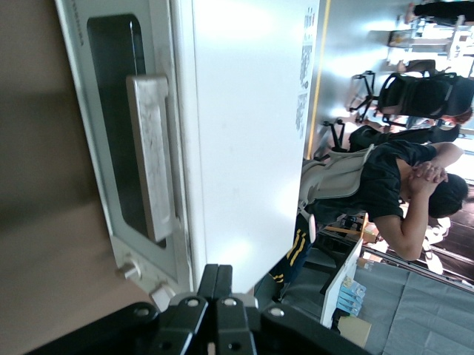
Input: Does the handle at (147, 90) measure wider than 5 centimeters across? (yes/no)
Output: No.
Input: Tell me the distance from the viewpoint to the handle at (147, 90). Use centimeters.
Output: From the viewpoint of this photo, the handle at (147, 90) is 19.5 centimeters away.
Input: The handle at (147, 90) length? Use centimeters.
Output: The longest measurement of the handle at (147, 90) is around 13.4 centimeters.
